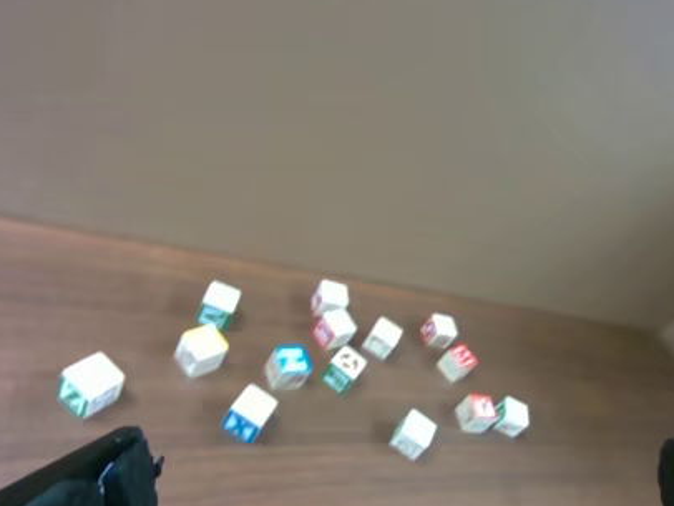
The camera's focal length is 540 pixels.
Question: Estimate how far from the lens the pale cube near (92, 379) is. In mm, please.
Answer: It's 399mm away.

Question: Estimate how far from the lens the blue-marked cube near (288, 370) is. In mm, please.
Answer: It's 500mm away.

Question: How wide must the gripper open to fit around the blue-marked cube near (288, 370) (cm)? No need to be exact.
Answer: Somewhere near 4cm.

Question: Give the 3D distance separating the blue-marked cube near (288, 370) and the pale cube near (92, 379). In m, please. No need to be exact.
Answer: Best guess: 0.16m.

